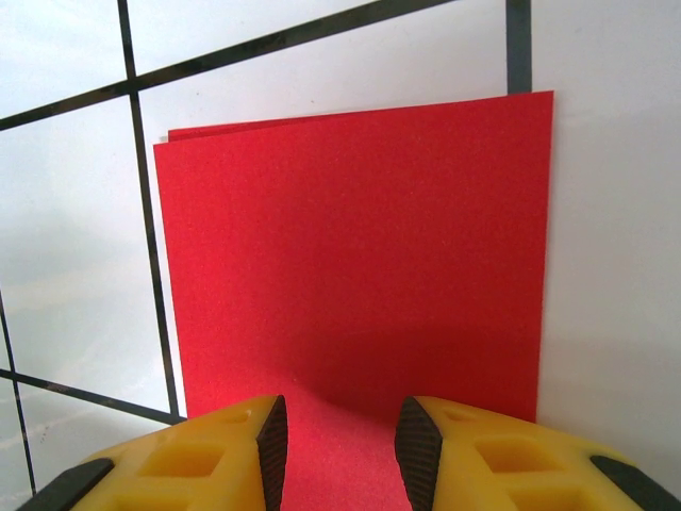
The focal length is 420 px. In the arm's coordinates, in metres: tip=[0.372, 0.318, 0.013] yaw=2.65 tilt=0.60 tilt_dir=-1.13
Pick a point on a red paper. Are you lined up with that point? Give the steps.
Red paper: pixel (355, 256)
Spot straight below the gripper: (357, 408)
Offset right in the image ≈ 0.002 m
Offset up in the image ≈ 0.035 m
Image right, in the arm's axes = (cos(yaw), sin(yaw)) = (cos(2.65), sin(2.65)) = (-0.882, 0.472)
Image up, in the arm's axes = (-sin(yaw), cos(yaw)) = (-0.472, -0.882)
Move = offset right × image right + offset up × image up = 0.002 × (-0.882, 0.472) + 0.035 × (-0.472, -0.882) = (-0.018, -0.030) m
New position = tip + move = (0.372, 0.318) + (-0.018, -0.030) = (0.354, 0.288) m
Distance to move = √((-0.018)² + (-0.030)²) = 0.035 m
Lined up (within 0.02 m)? 0.035 ≥ 0.02, so no
